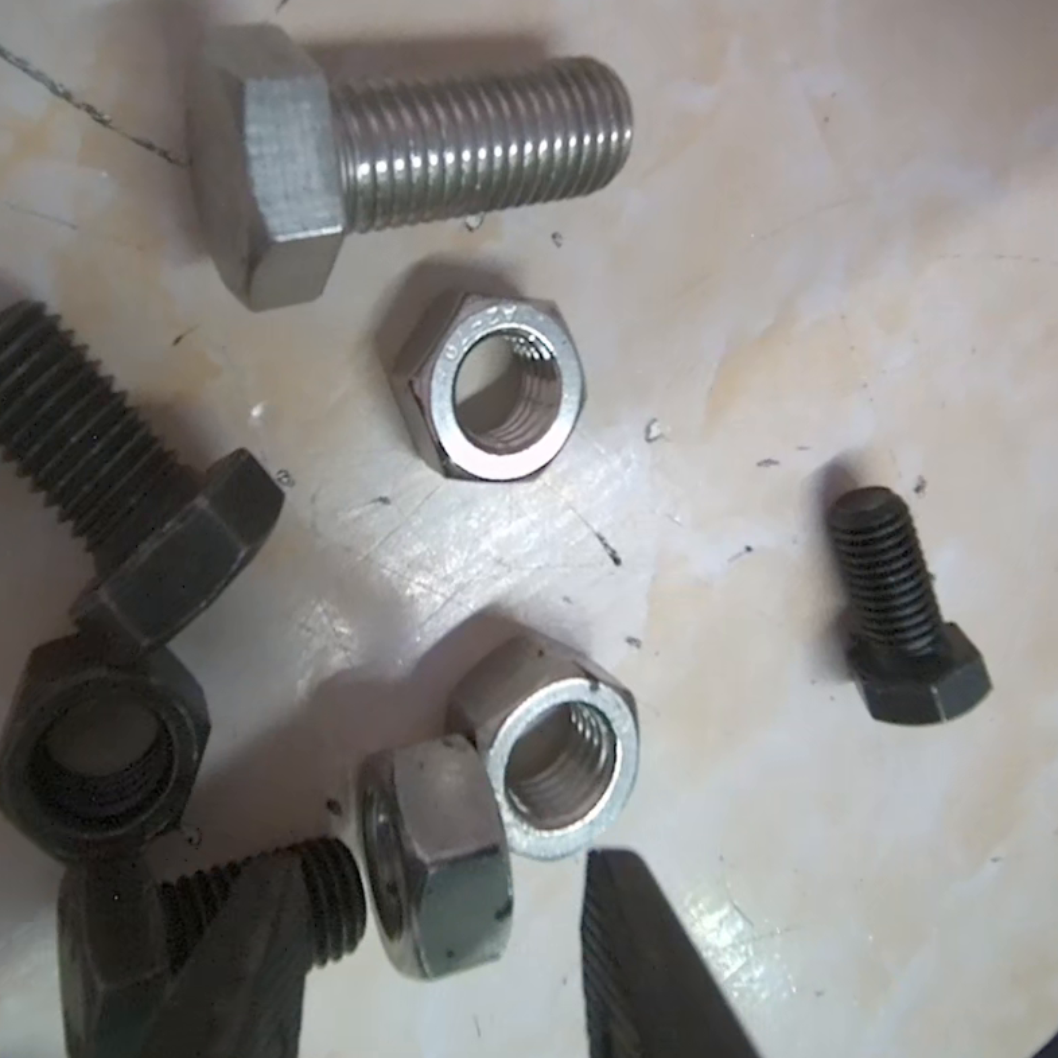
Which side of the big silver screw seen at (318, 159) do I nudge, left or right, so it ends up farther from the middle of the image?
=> Right.
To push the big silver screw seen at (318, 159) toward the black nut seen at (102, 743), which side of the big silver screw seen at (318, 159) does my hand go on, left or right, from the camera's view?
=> Right.
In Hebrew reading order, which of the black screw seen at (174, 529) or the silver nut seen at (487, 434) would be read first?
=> The silver nut.
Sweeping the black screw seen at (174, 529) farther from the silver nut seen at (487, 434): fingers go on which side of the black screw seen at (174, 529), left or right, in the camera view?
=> Right.
